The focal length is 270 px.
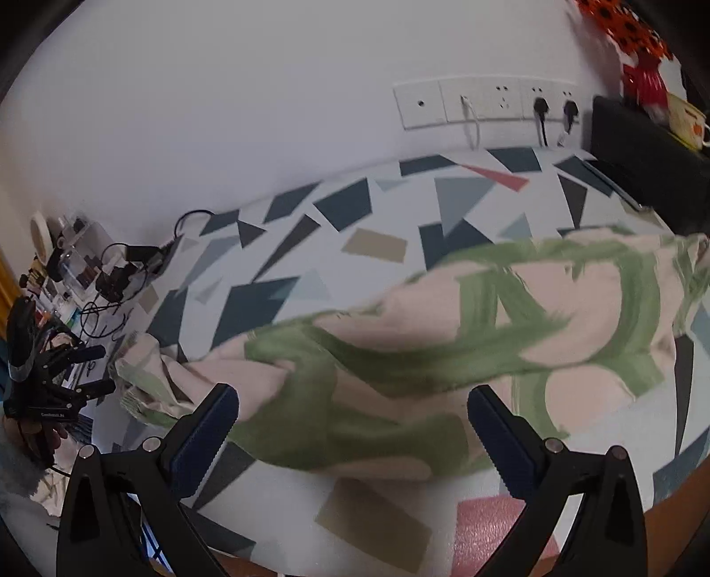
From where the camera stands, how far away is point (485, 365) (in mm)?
170

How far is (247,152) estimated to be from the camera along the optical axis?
1.422 feet

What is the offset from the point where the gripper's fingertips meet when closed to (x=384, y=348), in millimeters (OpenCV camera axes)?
(19, -5, 52)

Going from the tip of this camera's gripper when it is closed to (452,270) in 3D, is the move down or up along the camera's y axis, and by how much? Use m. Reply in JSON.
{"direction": "up", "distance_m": 0.063}

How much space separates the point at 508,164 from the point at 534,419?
394 mm

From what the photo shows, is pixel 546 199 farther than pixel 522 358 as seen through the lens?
Yes

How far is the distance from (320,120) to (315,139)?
0.121ft

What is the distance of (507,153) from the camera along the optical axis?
1.250ft

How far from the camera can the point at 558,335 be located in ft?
0.539

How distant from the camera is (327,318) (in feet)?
0.652

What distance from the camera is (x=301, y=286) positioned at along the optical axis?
0.300 m

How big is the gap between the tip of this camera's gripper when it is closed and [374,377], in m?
0.052

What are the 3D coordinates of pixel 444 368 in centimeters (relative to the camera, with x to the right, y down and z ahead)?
(6.1, 4.4, 17.3)

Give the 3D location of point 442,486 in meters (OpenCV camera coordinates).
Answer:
(0.056, 0.117, 0.138)

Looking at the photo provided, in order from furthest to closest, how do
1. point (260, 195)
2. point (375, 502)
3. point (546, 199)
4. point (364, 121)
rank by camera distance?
point (260, 195) → point (364, 121) → point (546, 199) → point (375, 502)

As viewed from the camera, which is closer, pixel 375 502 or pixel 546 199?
pixel 375 502

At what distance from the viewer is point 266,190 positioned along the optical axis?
0.501m

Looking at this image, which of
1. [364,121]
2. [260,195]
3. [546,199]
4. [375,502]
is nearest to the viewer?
[375,502]

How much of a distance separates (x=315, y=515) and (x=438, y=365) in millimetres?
137

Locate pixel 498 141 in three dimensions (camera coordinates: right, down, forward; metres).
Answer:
(0.271, -0.301, 0.396)

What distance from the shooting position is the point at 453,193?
0.335m

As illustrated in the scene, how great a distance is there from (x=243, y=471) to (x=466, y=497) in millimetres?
170

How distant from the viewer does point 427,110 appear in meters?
0.371

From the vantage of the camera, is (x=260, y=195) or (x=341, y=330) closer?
(x=341, y=330)

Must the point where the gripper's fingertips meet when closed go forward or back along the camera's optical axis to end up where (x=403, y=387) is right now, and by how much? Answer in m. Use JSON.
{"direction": "forward", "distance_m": 0.043}

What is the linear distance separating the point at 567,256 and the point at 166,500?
0.293 m

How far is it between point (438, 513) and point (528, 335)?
0.454 feet
